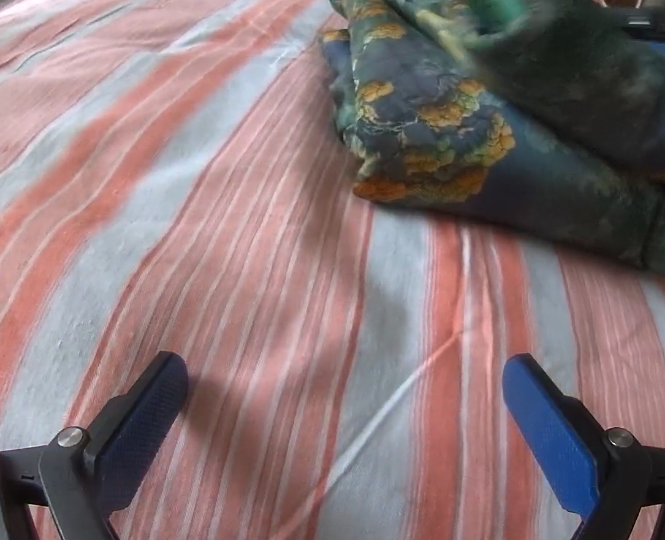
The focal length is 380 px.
The spot at pixel (241,279) lies at a distance from the green floral garment near (500,113) of about 14 cm.
Measured from the camera, the spot at pixel (270,21) is 30 cm away.
The z-distance from the camera to the spot at pixel (334,290) is 15 cm.
